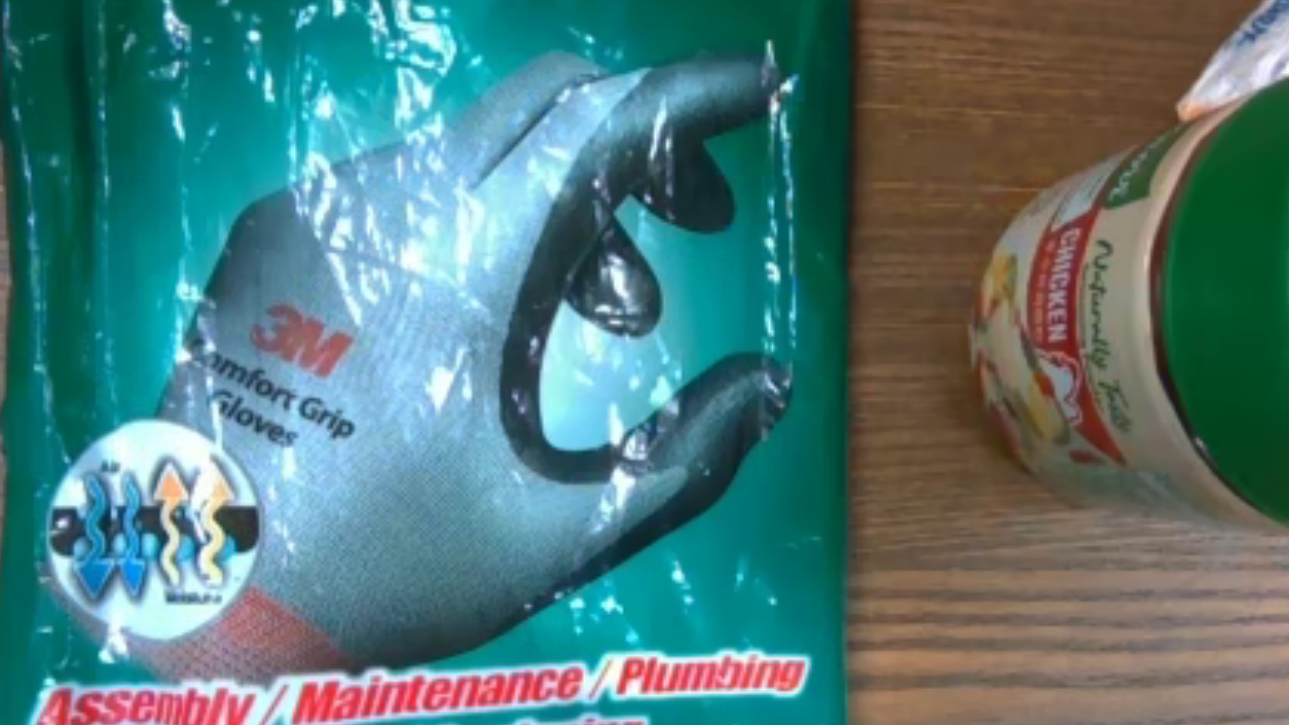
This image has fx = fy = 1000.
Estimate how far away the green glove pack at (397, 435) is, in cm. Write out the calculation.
Actual span ~ 12.9 cm
Edges: (4, 435), (843, 435)
Apparent span = 843 - 4 = 839 px
Distance from the camera = focal length * actual span / apparent span = 1000 * 12.9 / 839 = 15.4 cm
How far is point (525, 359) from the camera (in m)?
0.160
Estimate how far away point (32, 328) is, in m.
0.144
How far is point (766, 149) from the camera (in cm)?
16.9
